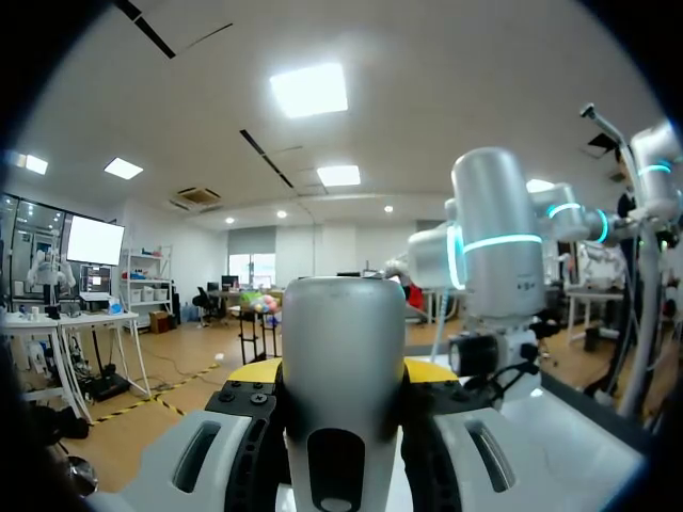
Give me the depth of the probe located at [344, 332]. [centimeters] -> 7 cm.
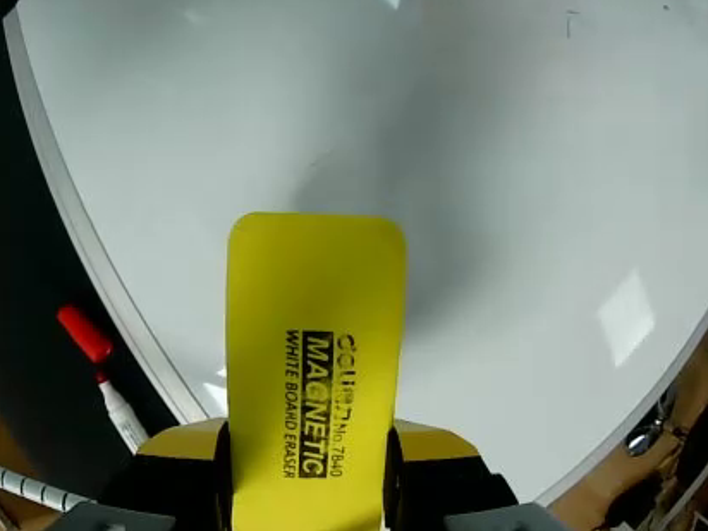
Give me the depth of point [109, 33]. [centimeters] -> 16 cm.
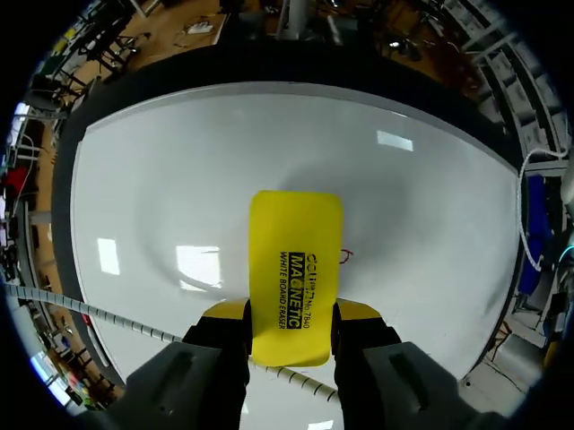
Give me the depth of the board located at [180, 179]. [centimeters] -> 15 cm.
